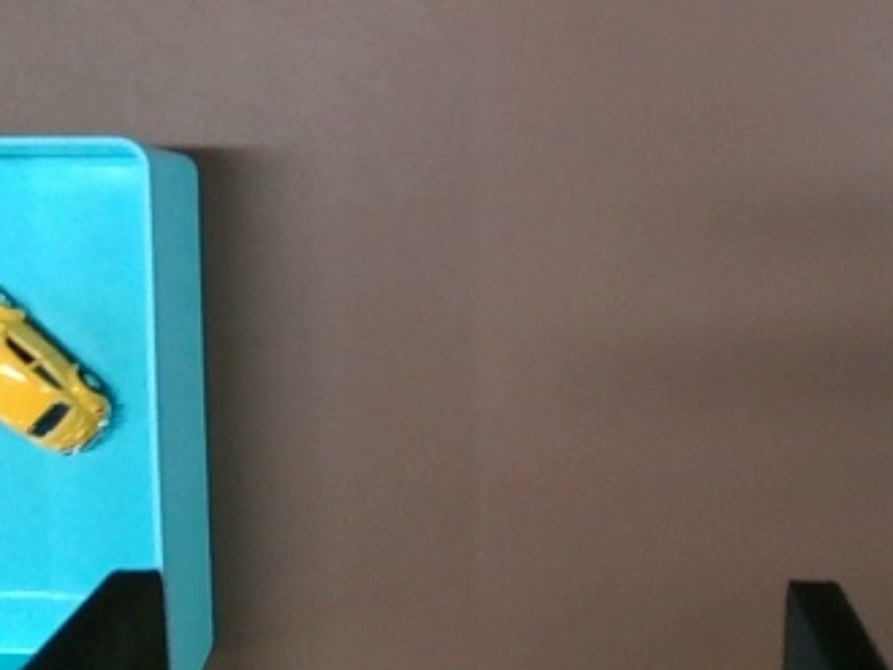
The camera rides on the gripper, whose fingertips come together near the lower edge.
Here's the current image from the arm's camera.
In the pointing direction, the distance still to close between the jaws and the bin seen at 183,391 is 402 millimetres.
Lining my fingers up with the bin seen at 183,391 takes a sideways move of 186 millimetres to the left.
